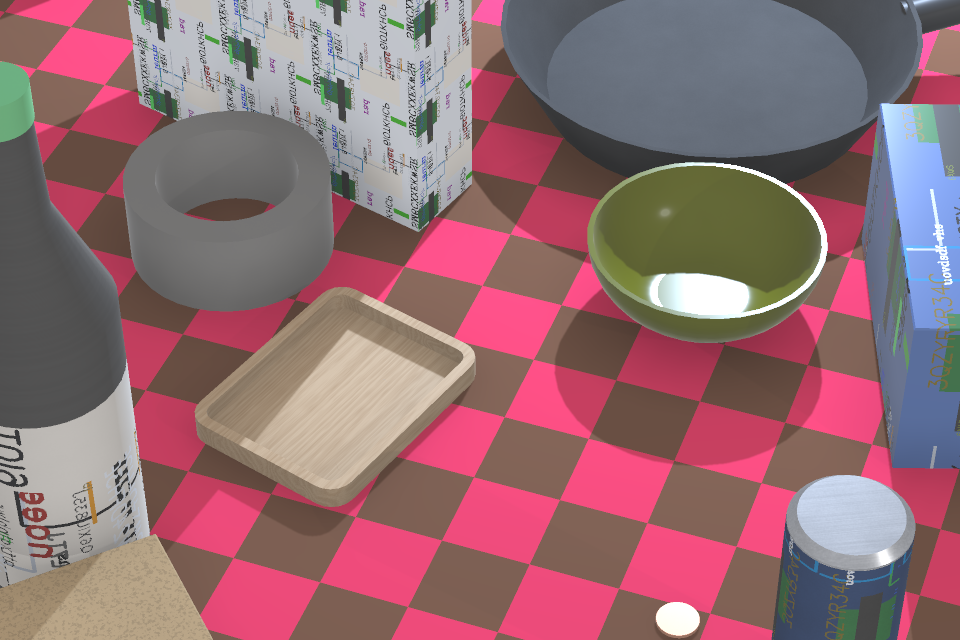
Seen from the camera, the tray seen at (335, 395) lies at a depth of 1.28m.
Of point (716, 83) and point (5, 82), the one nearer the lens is point (5, 82).
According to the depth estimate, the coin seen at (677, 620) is 1.17m from the camera.
